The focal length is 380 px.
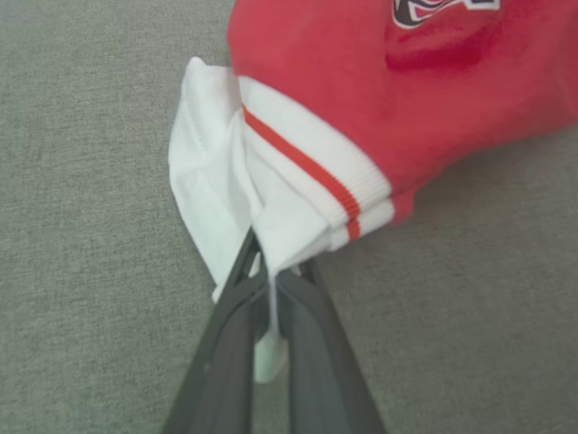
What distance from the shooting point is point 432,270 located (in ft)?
0.484

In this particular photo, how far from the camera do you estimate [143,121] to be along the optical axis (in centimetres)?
16.7

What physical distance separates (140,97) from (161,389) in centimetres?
13.0

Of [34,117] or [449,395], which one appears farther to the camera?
[34,117]

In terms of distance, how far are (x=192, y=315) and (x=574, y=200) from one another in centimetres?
17.4

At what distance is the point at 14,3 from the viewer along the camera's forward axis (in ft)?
0.724

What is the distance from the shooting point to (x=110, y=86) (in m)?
0.178

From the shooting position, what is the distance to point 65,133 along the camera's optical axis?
0.522ft

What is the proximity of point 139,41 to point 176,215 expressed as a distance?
4.63 inches

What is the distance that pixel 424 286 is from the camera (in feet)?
0.473

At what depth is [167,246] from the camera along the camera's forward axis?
137 mm

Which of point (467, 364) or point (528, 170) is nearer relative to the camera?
point (467, 364)

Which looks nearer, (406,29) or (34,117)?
(406,29)

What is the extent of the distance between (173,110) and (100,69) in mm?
51

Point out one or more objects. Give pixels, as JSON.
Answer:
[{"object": "white hem", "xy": [252, 178]}]

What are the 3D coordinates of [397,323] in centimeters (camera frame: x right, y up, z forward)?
(3.9, -3.8, 13.6)

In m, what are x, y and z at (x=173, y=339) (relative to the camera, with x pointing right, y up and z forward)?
(-0.038, -0.041, 0.122)

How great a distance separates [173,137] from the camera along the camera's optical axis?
155 millimetres
